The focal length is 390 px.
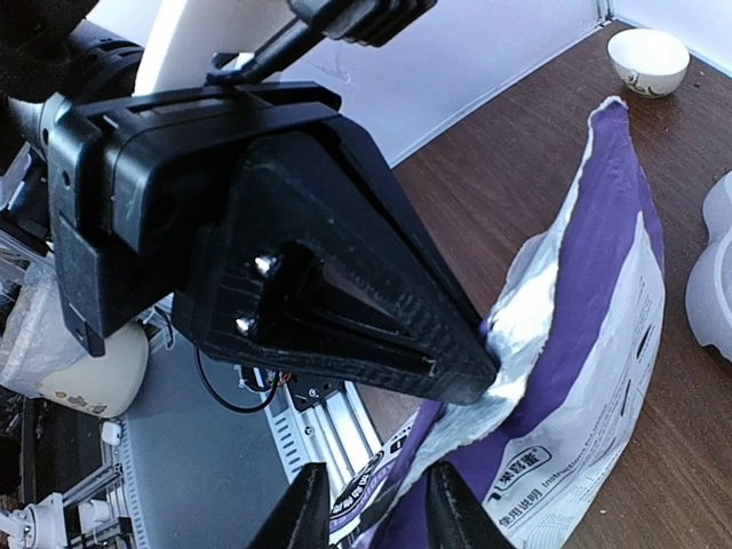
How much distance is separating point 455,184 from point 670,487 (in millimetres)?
432

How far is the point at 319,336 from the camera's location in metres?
0.104

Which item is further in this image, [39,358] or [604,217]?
[39,358]

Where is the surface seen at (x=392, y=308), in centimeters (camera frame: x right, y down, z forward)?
(0.5, 0.8, 8.6)

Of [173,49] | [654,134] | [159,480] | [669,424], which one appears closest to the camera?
[173,49]

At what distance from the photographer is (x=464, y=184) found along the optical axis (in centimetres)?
49.0

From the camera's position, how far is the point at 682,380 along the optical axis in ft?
0.897

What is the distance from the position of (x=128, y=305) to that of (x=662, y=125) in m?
0.573

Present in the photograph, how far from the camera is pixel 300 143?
78 millimetres

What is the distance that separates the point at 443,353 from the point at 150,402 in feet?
2.220

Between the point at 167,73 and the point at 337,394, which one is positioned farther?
the point at 337,394

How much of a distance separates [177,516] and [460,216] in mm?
593

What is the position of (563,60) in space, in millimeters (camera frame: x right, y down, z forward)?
(310, -342, 511)

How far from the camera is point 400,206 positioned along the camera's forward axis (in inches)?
3.79

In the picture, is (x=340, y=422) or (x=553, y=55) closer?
(x=340, y=422)

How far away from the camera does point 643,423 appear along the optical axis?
27.6 cm

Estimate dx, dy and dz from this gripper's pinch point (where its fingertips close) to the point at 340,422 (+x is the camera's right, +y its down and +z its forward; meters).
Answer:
(-0.037, 0.116, 0.325)

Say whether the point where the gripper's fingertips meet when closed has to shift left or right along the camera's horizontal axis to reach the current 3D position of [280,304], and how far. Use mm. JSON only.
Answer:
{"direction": "left", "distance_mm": 26}

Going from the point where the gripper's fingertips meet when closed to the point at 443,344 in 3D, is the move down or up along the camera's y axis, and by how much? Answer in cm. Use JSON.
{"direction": "up", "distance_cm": 3.8}

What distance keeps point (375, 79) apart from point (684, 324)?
1.641 feet

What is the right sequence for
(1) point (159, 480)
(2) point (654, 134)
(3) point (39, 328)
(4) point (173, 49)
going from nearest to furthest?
(4) point (173, 49), (2) point (654, 134), (3) point (39, 328), (1) point (159, 480)

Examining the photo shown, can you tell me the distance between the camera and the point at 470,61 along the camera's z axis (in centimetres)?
54.5

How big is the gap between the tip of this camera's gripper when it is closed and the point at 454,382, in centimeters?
3.3

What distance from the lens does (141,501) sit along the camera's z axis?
49.7 cm

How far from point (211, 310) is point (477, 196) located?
1.421ft

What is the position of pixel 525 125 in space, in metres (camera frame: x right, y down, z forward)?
(0.215, -0.205, 0.488)

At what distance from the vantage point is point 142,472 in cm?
52.3
